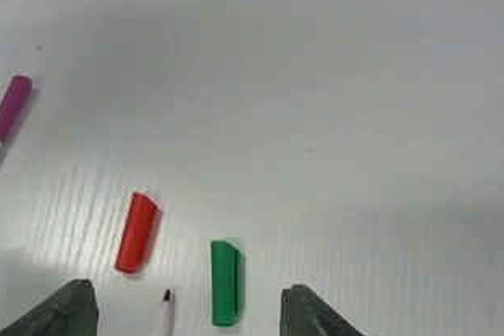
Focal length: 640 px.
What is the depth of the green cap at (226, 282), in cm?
31.2
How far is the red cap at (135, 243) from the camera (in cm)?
33.2
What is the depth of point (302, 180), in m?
0.325
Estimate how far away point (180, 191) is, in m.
0.339
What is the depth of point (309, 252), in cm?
31.2
